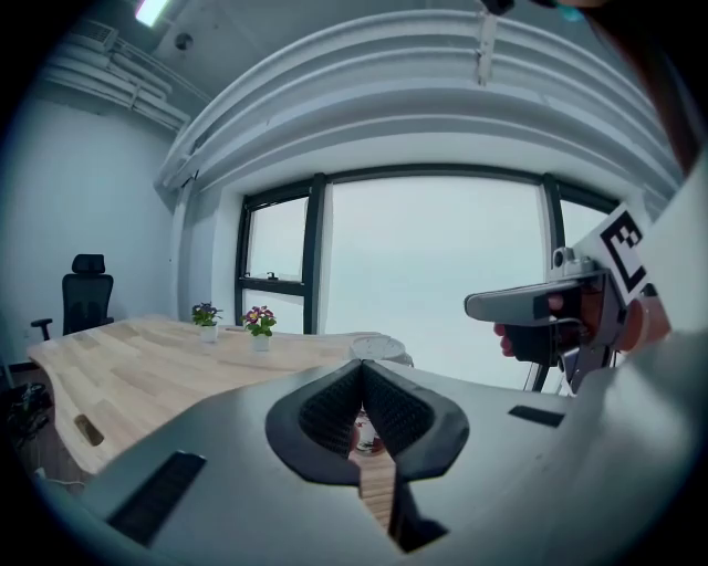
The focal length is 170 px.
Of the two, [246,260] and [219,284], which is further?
[246,260]

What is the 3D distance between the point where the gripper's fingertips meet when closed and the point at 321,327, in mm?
1216

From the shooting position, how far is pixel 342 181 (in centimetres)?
117.4

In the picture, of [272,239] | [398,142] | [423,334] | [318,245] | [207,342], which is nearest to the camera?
[207,342]

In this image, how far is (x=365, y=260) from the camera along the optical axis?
113.8 cm

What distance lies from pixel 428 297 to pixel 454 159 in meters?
0.913

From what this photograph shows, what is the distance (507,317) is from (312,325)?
46.85 inches

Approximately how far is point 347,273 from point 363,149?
0.823 m

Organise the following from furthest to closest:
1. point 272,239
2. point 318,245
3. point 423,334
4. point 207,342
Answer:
point 272,239 → point 318,245 → point 423,334 → point 207,342

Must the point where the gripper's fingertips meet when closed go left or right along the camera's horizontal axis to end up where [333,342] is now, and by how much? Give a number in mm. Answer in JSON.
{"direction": "left", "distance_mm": 103}

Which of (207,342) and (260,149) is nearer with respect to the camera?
(207,342)

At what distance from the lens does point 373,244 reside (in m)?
1.115

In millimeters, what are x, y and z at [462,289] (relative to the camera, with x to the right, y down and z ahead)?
(656, 51, 929)

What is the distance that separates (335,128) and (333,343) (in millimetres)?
1239

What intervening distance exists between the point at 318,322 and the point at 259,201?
4.225 feet

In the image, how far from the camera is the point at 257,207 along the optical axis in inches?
56.15

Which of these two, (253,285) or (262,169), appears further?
(253,285)

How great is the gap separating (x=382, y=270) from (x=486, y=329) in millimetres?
782

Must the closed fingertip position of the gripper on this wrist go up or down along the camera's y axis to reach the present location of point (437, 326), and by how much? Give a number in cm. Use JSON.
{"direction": "down", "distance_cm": 23.9}

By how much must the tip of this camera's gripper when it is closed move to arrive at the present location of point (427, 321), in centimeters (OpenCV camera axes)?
(44.5, 20.4, 89.4)

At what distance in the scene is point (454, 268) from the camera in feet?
3.102

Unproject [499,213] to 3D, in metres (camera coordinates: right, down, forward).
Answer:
(0.912, -0.429, 0.832)

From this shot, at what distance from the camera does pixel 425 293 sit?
3.306 ft

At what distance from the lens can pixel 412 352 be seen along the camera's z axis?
1.038 metres

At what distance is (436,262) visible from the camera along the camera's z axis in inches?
38.63

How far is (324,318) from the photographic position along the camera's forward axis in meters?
1.249

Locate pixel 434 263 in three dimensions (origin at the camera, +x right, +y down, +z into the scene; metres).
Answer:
(0.485, -0.108, 0.986)
